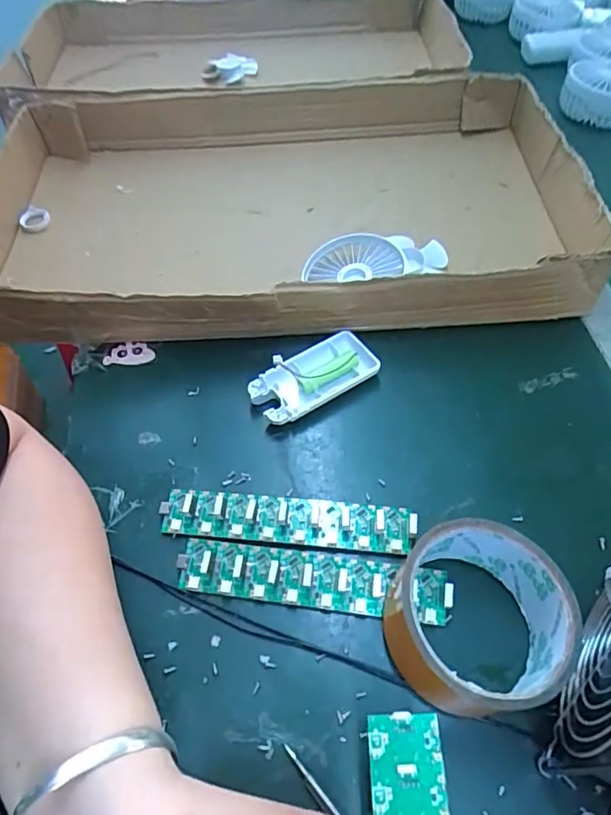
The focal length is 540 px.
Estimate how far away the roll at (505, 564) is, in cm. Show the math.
Opposite edges: (382, 617), (581, 617)
True size ≈ 10.4 cm
Apparent size = 581 − 382 = 199 px
Distance from the camera = focal length × true size ÷ apparent size = 540 × 10.4 ÷ 199 = 28.2 cm
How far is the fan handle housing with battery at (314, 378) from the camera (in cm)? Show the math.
Opposite edges: (253, 405), (362, 342)
True size ≈ 9.4 cm
Apparent size = √((362 − 253)² + (405 − 342)²) = 126 px
Distance from the camera = focal length × true size ÷ apparent size = 540 × 9.4 ÷ 126 = 40.3 cm
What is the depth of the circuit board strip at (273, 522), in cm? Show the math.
Opposite edges: (159, 509), (417, 533)
True size ≈ 16.3 cm
Apparent size = √((417 − 159)² + (533 − 509)²) = 259 px
Distance from the camera = focal length × true size ÷ apparent size = 540 × 16.3 ÷ 259 = 34.0 cm
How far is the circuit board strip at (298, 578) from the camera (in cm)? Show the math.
Opposite edges: (178, 562), (452, 597)
True size ≈ 16.2 cm
Apparent size = √((452 − 178)² + (597 − 562)²) = 276 px
Distance from the camera = focal length × true size ÷ apparent size = 540 × 16.2 ÷ 276 = 31.7 cm
